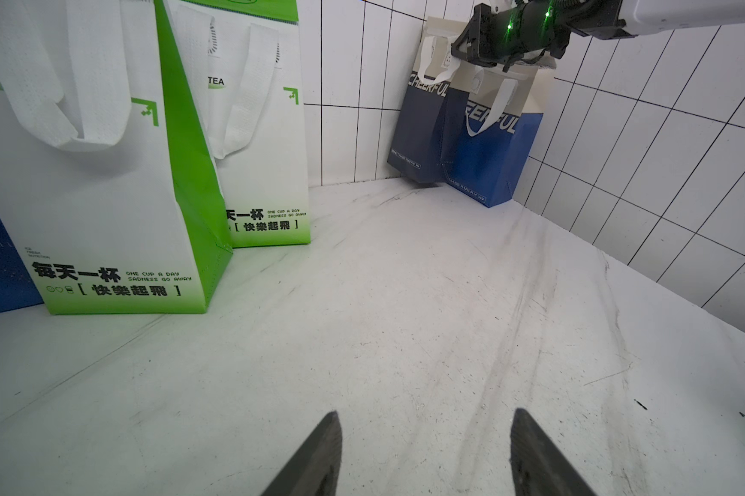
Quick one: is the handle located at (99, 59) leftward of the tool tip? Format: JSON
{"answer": true}
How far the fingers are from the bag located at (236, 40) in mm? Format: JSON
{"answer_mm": 352}
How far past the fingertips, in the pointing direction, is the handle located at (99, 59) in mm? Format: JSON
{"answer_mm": 142}
